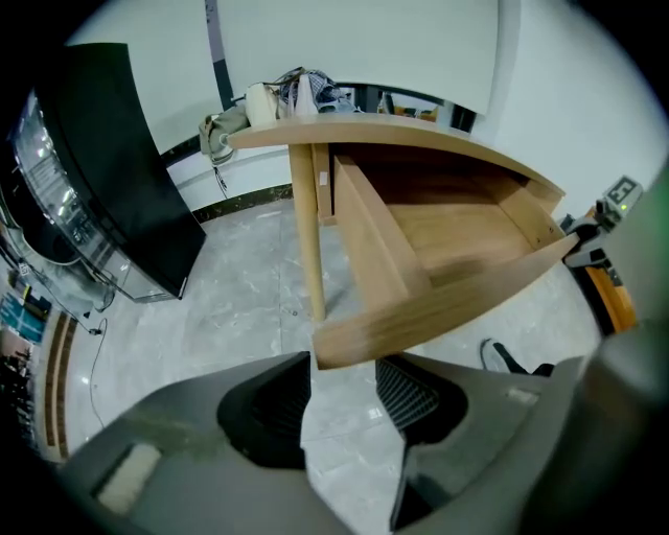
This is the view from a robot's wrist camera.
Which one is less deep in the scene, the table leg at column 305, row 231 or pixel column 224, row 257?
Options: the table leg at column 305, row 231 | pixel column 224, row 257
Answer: the table leg at column 305, row 231
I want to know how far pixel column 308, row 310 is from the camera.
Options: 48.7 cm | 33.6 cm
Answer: 48.7 cm
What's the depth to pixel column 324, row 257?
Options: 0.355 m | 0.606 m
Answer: 0.606 m
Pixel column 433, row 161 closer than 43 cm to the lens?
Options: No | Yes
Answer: Yes
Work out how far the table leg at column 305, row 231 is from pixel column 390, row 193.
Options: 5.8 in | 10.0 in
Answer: 5.8 in
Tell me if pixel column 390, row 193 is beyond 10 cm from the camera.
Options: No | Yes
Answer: Yes
